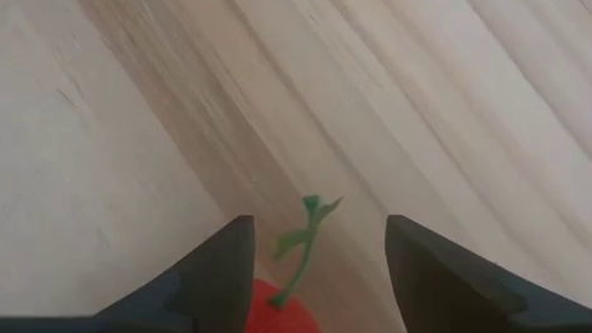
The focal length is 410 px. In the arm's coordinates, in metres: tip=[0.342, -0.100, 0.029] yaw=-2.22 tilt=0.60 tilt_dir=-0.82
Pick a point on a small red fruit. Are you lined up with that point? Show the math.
Small red fruit: pixel (275, 329)
Going straight down, the gripper lands at: (303, 235)
Gap right in the image ≈ -0.011 m
Gap up in the image ≈ -0.032 m
Image right, in the arm's axes = (cos(yaw), sin(yaw)) = (cos(-2.22), sin(-2.22)) = (-0.605, -0.797)
Image up, in the arm's axes = (-sin(yaw), cos(yaw)) = (0.797, -0.605)
Move = gap right × image right + gap up × image up = -0.011 × (-0.605, -0.797) + (-0.032) × (0.797, -0.605) = (-0.019, 0.028) m
New position = tip + move = (0.342, -0.100) + (-0.019, 0.028) = (0.323, -0.072) m
Distance to move = √((-0.019)² + 0.028²) = 0.034 m
Lined up (within 0.02 m)? 0.034 ≥ 0.02, so no
